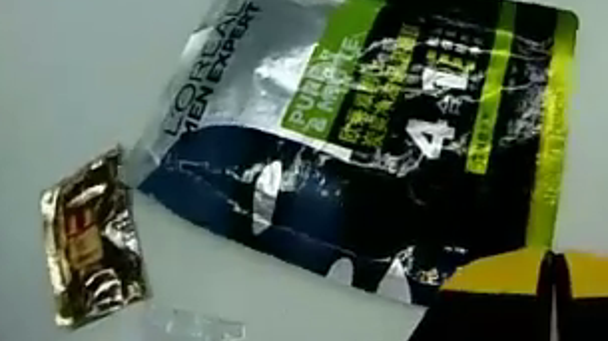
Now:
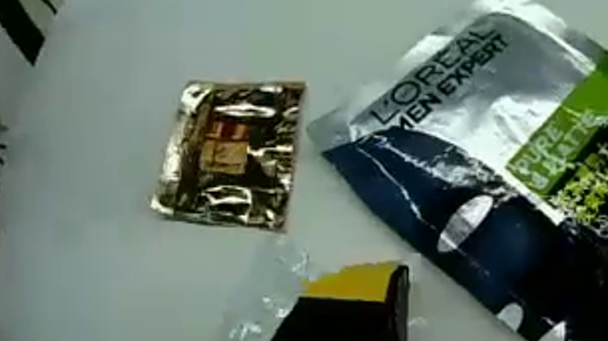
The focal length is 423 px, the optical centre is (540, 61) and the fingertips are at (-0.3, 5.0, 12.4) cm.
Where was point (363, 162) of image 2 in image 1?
[173, 180]
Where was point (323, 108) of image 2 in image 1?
[130, 148]
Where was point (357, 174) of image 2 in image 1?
[173, 195]
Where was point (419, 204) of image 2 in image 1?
[231, 196]
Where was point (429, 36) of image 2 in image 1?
[193, 35]
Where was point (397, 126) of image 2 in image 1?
[185, 132]
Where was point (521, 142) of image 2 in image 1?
[291, 94]
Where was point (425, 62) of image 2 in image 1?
[194, 61]
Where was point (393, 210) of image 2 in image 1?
[210, 213]
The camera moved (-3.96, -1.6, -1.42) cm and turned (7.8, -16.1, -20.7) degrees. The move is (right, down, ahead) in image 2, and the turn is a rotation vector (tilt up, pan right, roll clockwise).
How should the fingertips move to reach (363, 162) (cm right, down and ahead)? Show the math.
In image 1: (173, 180)
Lens distortion: too large to triangulate
Depth ≈ 13.7 cm
Right of the camera ≈ -6.2 cm
Down from the camera ≈ 3.6 cm
Offset = (right, down, depth) − fingertips = (-6.2, 3.6, 13.7) − (-0.3, 5.0, 12.4) = (-5.9, -1.4, 1.3) cm
Is that point where the fingertips would close? no
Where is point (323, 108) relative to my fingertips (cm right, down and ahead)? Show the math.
In image 1: (130, 148)
Lens distortion: too large to triangulate
Depth ≈ 15.5 cm
Right of the camera ≈ -8.8 cm
Down from the camera ≈ 1.9 cm
Offset = (right, down, depth) − fingertips = (-8.8, 1.9, 15.5) − (-0.3, 5.0, 12.4) = (-8.5, -3.1, 3.1) cm
Is that point where the fingertips would close? no
